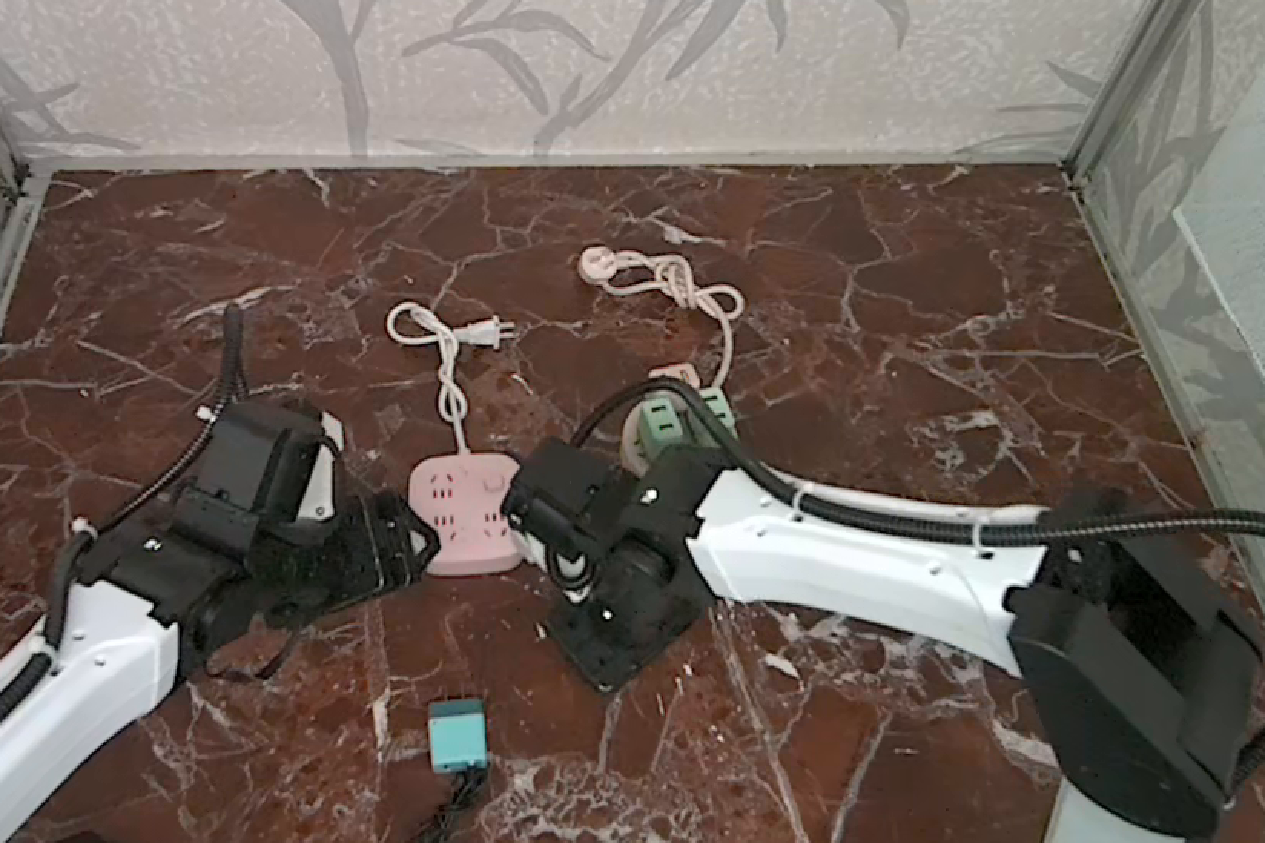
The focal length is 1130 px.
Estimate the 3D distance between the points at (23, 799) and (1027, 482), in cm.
84.2
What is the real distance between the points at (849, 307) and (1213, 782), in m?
0.683
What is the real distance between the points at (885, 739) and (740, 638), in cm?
12.6
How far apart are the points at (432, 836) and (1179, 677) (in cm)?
51.7
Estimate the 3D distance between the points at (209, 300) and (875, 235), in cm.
68.7
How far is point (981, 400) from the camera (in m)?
1.055
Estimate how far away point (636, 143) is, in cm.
127.7
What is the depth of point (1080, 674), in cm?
45.8
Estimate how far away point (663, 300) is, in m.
1.102
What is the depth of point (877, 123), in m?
1.254
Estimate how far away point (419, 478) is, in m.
0.970
